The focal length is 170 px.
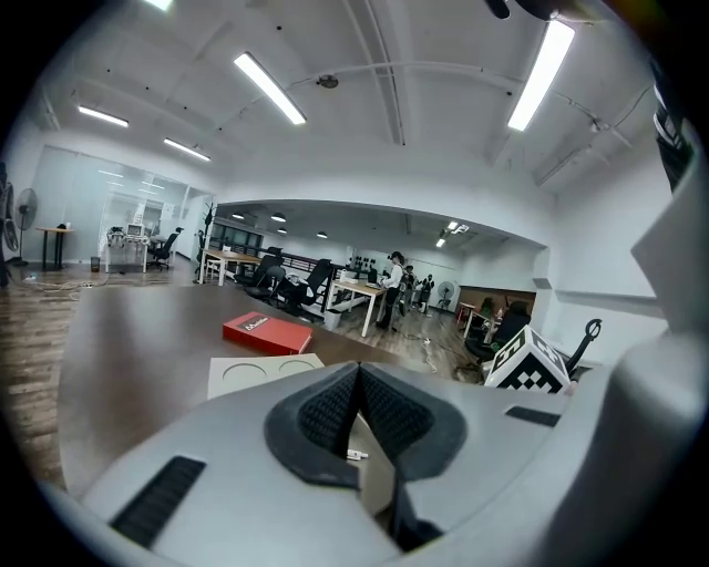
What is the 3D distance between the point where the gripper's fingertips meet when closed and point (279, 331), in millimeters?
460

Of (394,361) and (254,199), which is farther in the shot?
(254,199)

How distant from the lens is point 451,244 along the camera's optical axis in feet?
15.83

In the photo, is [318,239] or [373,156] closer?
[373,156]

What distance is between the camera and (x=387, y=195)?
2.42 m

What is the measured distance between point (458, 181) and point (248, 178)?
4627 millimetres

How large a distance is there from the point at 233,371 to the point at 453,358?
2924mm

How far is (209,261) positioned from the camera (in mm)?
3402

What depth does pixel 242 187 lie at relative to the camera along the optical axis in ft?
11.63

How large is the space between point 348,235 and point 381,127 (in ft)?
10.42

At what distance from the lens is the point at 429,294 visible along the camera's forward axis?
502.9 cm

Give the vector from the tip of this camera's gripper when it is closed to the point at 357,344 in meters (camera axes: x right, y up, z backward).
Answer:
(0.001, -0.183, -0.506)

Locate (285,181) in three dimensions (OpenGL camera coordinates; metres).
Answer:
(-1.465, 2.153, -3.058)

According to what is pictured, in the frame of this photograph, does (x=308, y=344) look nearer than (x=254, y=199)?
Yes

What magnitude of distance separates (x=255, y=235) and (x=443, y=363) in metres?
6.24

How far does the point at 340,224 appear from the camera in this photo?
501.1 centimetres

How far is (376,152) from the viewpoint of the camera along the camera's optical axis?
2436mm

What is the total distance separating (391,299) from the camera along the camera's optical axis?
3.18 m

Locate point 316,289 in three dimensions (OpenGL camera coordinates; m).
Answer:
(-0.596, -0.100, -2.539)

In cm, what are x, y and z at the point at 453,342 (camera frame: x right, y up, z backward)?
(204.8, -124.2, -308.1)

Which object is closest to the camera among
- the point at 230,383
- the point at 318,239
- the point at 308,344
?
the point at 230,383

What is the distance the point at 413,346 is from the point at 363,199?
99.21 inches

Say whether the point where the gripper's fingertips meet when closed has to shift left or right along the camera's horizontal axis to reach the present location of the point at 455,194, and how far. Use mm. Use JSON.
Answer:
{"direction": "right", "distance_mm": 1489}

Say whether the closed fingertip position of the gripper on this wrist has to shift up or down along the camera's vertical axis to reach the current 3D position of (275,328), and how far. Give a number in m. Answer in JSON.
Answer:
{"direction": "down", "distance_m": 0.093}

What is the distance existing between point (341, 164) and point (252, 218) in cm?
455.8

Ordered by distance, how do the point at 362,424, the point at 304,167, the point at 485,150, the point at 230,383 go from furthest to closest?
the point at 304,167 > the point at 485,150 > the point at 362,424 > the point at 230,383

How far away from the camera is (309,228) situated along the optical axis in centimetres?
527.5
